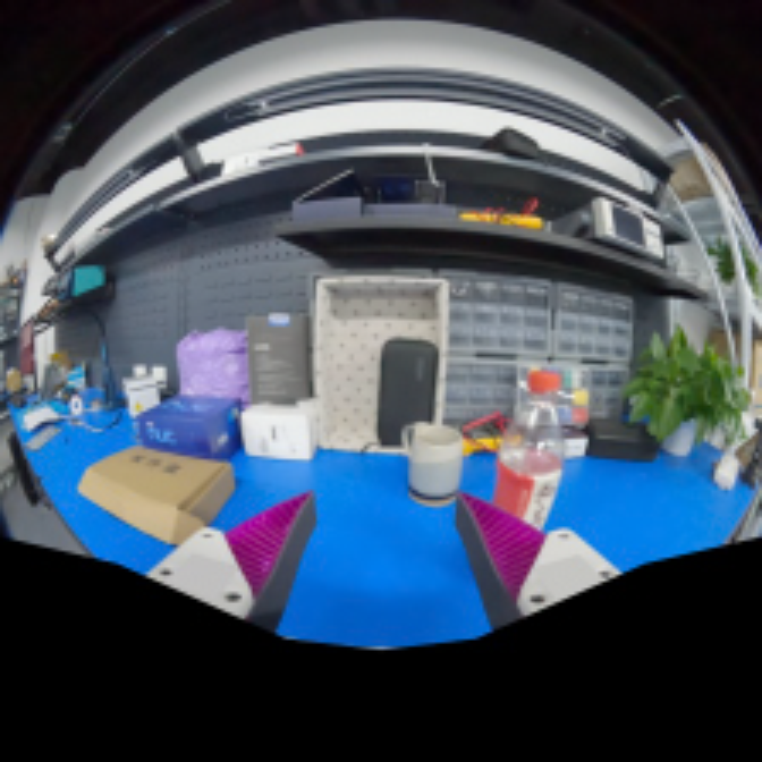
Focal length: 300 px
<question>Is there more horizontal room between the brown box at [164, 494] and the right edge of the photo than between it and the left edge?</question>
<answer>Yes</answer>
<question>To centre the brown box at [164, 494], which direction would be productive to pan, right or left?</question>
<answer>Left</answer>
